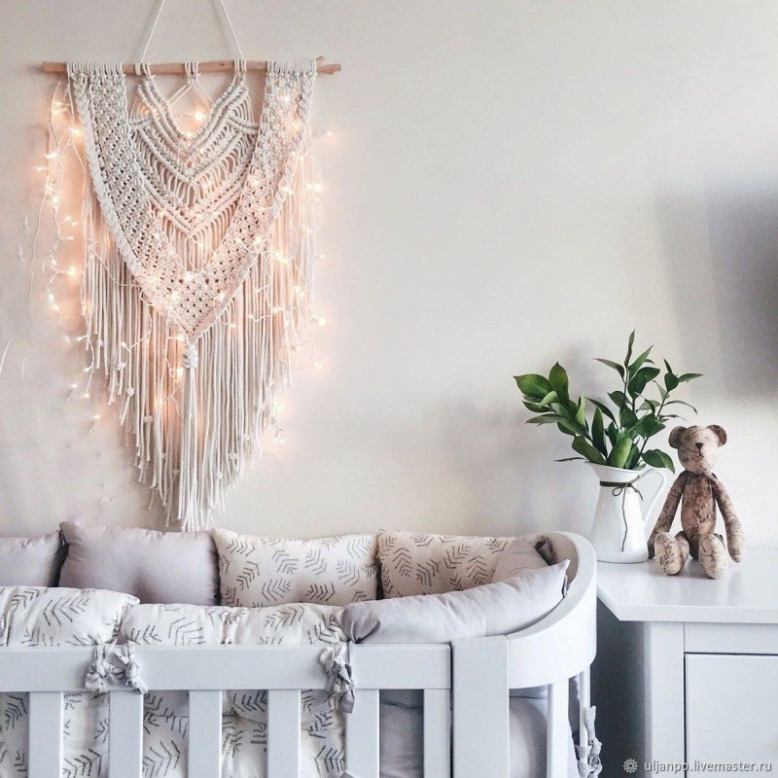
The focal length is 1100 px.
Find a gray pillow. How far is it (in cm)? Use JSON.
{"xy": [459, 610], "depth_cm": 182.3}
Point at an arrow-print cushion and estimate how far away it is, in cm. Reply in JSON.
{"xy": [442, 561], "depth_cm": 217.5}
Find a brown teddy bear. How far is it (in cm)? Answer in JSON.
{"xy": [697, 508], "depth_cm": 215.5}
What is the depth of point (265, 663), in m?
1.762
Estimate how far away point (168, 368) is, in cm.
230.5
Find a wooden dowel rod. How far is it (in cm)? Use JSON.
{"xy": [200, 65], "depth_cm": 229.6}
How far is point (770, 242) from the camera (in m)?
2.295
